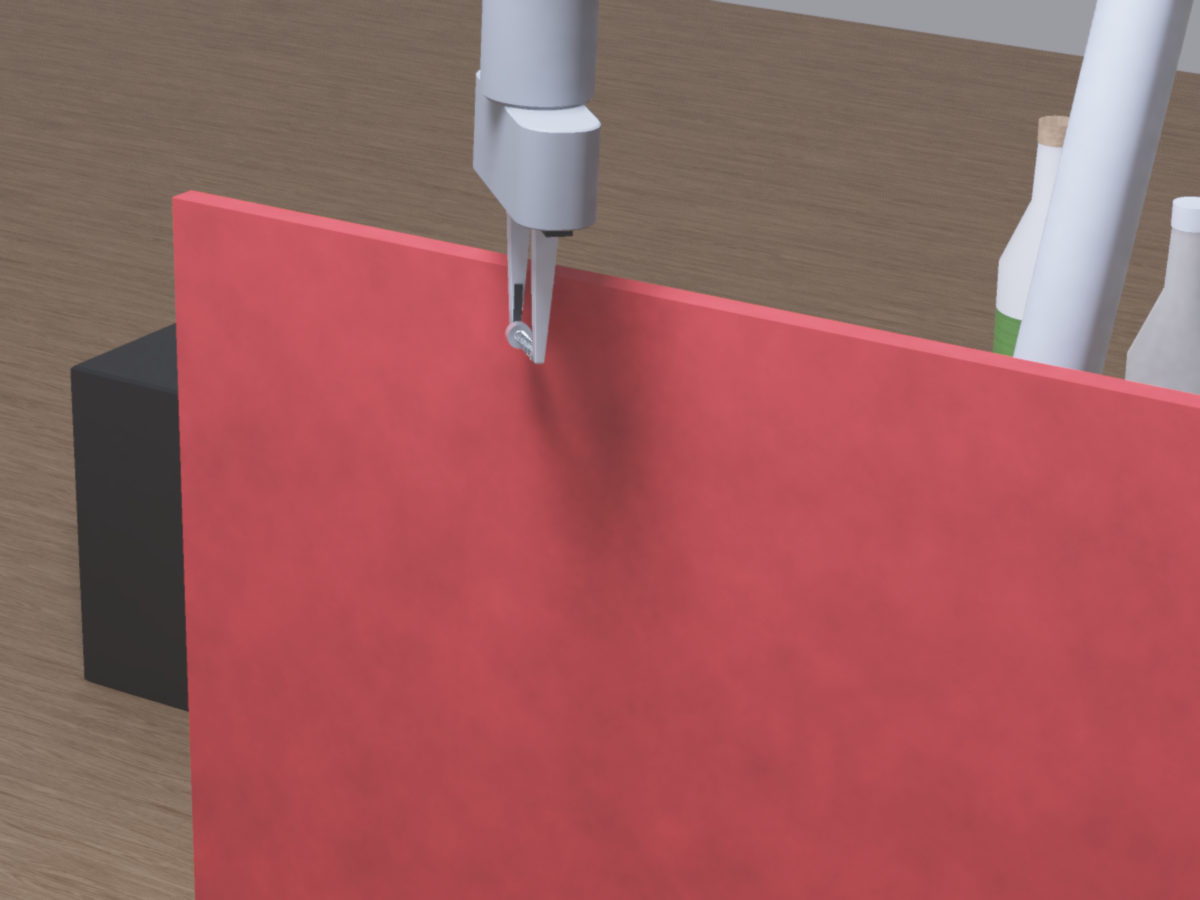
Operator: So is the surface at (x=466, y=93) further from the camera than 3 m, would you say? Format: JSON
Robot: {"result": true}
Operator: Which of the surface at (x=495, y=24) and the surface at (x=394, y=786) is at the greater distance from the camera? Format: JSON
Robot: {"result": "surface at (x=394, y=786)"}
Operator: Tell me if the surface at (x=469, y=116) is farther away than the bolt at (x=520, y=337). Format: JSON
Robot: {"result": true}
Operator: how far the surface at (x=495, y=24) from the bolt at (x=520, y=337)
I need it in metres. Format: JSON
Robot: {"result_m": 0.20}
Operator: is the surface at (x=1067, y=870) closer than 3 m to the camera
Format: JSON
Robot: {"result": true}
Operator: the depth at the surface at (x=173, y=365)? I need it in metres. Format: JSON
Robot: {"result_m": 3.79}
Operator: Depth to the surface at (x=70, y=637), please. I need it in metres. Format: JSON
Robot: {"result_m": 4.06}
